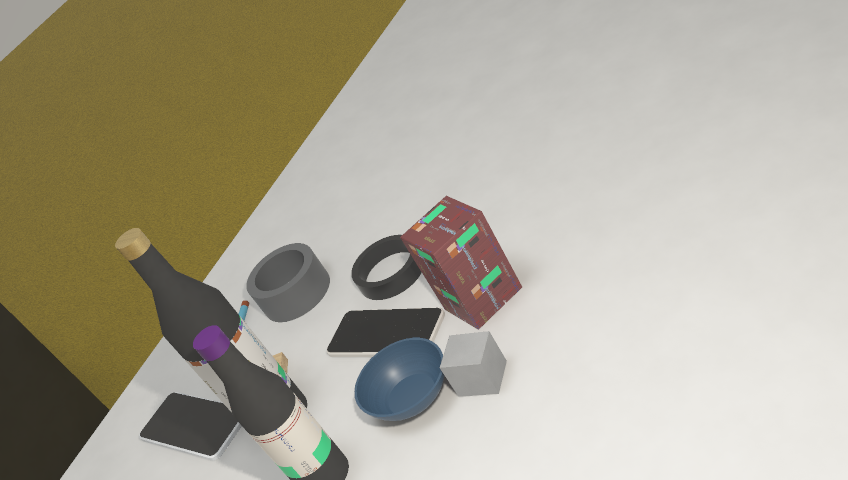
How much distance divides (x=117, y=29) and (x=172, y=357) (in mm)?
4132

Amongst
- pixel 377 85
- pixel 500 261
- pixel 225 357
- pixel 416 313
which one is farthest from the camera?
pixel 377 85

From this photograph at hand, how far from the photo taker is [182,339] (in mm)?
996

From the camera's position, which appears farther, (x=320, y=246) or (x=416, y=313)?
(x=320, y=246)

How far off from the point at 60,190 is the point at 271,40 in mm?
1043

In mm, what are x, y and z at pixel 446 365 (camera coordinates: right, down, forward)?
(24, 131, 991)

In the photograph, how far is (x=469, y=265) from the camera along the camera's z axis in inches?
41.34

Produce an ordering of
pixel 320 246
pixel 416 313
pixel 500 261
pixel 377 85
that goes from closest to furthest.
pixel 500 261 → pixel 416 313 → pixel 320 246 → pixel 377 85

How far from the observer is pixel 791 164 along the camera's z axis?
1061mm

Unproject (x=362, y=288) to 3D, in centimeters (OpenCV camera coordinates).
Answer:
(-7.8, 6.2, 120.8)

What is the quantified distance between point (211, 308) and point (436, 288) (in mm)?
260

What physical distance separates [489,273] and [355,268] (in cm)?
23.5

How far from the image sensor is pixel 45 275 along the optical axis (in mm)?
3262

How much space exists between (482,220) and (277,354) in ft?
1.10

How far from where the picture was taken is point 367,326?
3.829ft

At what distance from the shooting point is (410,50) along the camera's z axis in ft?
5.57

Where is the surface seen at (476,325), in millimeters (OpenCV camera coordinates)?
(60, 98, 1083)

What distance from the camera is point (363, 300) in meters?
1.22

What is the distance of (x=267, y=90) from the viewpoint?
3.58 meters

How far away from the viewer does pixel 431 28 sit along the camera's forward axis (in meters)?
1.73

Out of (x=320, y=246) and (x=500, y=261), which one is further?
(x=320, y=246)

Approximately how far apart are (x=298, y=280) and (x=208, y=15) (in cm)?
360.1

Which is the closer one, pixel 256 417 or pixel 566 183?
pixel 256 417
